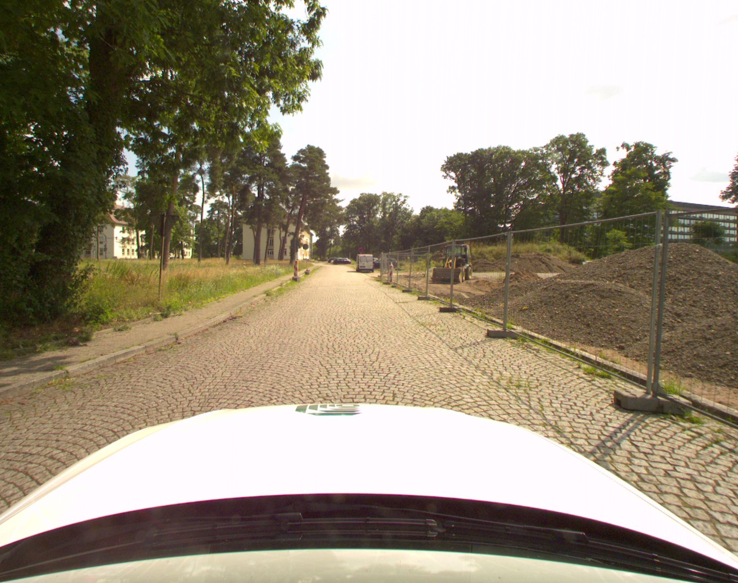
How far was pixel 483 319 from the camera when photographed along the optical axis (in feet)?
31.6

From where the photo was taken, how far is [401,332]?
314 inches

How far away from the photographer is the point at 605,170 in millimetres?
79235

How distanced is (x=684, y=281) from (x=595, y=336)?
2.89m

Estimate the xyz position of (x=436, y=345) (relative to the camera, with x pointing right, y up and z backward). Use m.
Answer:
(1.09, -0.89, -7.00)

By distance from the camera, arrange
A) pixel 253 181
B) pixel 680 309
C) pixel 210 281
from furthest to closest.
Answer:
pixel 253 181 → pixel 210 281 → pixel 680 309

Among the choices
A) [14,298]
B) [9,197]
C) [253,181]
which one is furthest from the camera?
[253,181]

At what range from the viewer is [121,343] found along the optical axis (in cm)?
655

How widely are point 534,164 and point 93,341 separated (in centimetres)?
8769

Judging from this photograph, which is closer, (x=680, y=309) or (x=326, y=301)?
(x=680, y=309)

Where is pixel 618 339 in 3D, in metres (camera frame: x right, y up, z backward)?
(5.01, -0.92, -8.88)

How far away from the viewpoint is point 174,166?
27.0 ft

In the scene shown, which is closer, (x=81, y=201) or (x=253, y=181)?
(x=81, y=201)

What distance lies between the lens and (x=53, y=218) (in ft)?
19.5

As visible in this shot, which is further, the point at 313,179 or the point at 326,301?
the point at 313,179

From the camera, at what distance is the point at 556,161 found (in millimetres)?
82035

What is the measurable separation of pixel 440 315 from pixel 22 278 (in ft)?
30.0

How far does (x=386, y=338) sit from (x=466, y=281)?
68.0 ft

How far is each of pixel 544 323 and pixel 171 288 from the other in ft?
34.2

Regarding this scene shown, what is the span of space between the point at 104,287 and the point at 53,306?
3.46 metres

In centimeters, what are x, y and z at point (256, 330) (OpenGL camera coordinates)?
(-241, -81, -809)

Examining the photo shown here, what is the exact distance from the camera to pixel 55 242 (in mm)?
6977

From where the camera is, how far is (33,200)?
19.9ft
